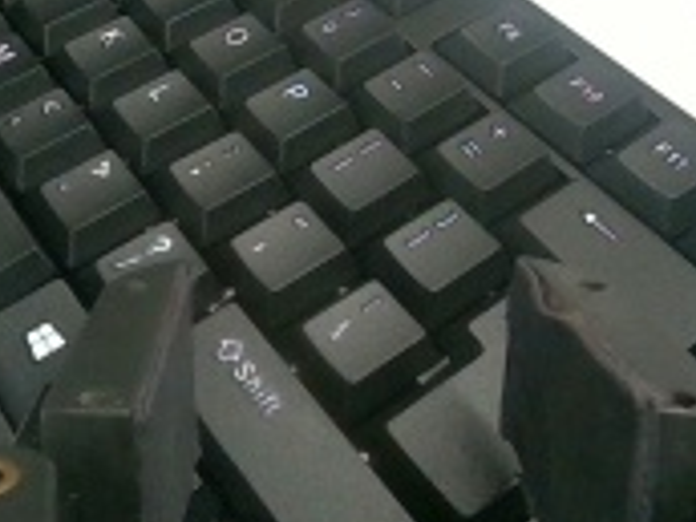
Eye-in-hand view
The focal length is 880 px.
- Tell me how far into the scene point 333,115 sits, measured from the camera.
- about 15.1 cm
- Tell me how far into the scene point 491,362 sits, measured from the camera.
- about 12.5 cm
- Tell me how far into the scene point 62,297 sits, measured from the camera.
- about 13.0 cm
